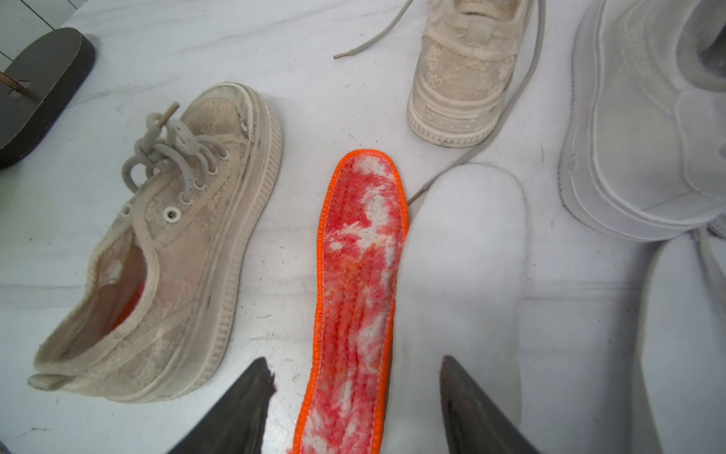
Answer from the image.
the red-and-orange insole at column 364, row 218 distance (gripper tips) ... 12.4 centimetres
